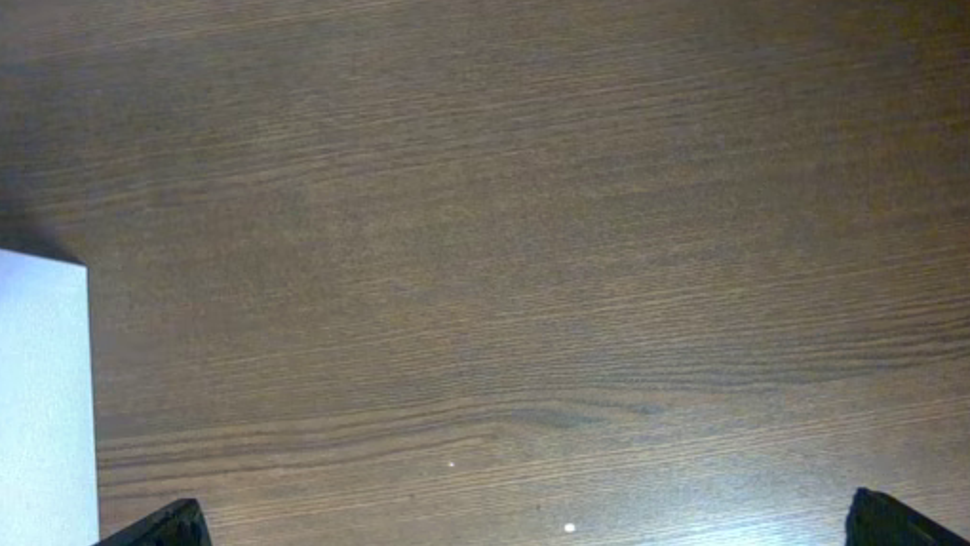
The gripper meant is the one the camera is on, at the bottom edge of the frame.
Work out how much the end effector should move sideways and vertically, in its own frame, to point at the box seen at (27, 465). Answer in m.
left: 0.240; down: 0.127

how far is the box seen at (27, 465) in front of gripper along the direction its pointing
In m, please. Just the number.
0.172

